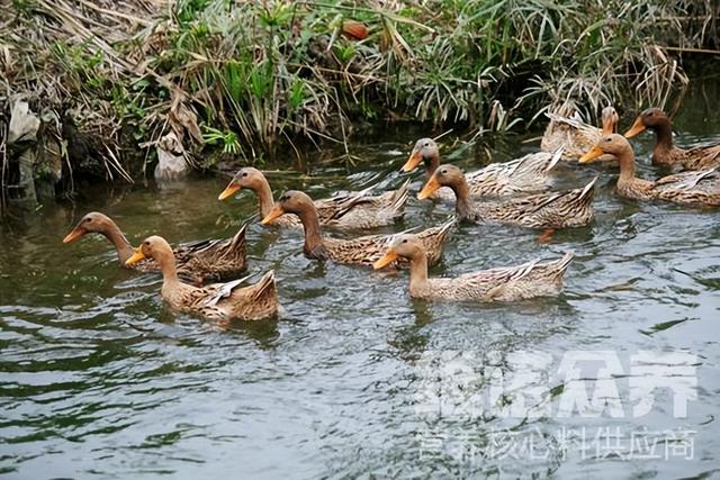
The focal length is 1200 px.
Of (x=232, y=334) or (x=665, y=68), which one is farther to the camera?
(x=665, y=68)

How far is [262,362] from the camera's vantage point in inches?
291

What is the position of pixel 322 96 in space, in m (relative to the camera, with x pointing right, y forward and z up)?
(-0.38, 12.21, 1.46)

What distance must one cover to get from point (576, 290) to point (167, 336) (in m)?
2.81

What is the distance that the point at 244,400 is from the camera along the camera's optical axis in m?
6.87

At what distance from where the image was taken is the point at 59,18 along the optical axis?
12211 mm

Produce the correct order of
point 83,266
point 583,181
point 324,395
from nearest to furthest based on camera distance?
1. point 324,395
2. point 83,266
3. point 583,181

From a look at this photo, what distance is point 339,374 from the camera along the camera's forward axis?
7.12m

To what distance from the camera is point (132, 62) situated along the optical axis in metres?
12.0

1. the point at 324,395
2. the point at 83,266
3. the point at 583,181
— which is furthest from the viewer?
the point at 583,181

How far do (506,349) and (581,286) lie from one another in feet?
4.01

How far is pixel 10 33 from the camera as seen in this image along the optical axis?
1136 centimetres

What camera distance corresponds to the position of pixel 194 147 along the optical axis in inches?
460

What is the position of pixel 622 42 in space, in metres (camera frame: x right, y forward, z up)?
(2.72, 12.45, 2.05)

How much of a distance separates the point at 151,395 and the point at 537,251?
3.57 metres

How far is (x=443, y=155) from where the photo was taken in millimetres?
11867

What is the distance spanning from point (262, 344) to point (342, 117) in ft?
16.7

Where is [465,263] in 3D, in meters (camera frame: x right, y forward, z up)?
(0.81, 9.19, -0.18)

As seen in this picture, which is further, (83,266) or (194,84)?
(194,84)

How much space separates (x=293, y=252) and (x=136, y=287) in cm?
135

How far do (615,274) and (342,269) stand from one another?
2078mm

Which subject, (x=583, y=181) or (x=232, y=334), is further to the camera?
(x=583, y=181)

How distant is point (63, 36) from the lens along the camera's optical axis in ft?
39.5
